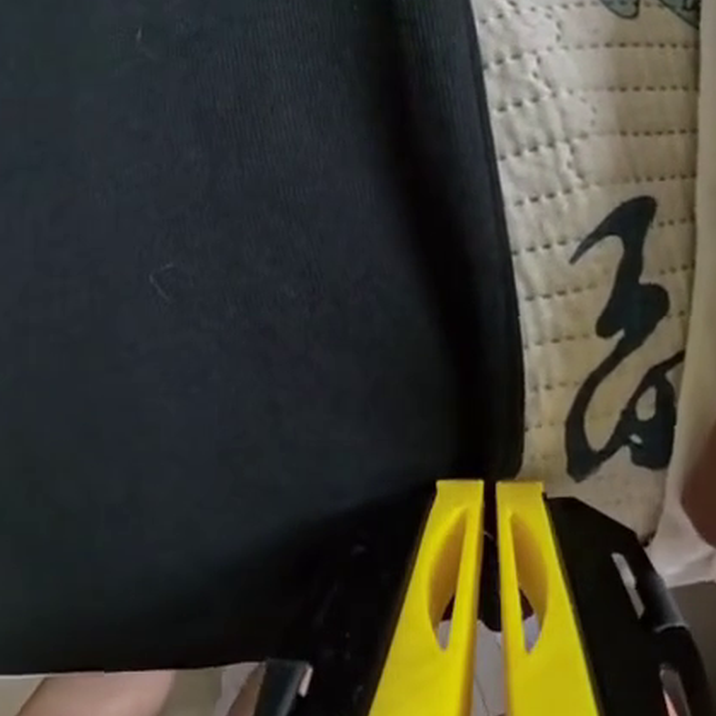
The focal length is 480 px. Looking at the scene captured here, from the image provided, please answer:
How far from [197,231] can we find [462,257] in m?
0.067

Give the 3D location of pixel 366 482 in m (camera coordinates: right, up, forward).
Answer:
(0.002, -0.035, 0.137)

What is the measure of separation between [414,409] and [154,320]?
0.075 m

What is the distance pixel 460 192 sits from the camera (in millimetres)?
111

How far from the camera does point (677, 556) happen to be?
130 millimetres

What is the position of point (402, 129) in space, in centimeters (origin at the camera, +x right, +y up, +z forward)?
(0.8, 5.6, 11.3)

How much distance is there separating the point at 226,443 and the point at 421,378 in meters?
0.058

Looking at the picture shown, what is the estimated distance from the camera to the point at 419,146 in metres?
0.112

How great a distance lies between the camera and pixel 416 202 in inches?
4.64

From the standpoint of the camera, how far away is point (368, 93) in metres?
0.111

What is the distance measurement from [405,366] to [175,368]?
6.3 centimetres

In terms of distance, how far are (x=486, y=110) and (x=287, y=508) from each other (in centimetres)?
11.9

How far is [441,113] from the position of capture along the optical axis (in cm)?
10.6

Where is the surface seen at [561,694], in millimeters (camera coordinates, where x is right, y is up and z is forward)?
(27, -47, 52)

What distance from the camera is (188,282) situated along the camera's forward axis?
128 mm

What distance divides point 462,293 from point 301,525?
0.082 meters

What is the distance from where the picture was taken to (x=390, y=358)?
5.04 inches

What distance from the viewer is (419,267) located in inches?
4.80
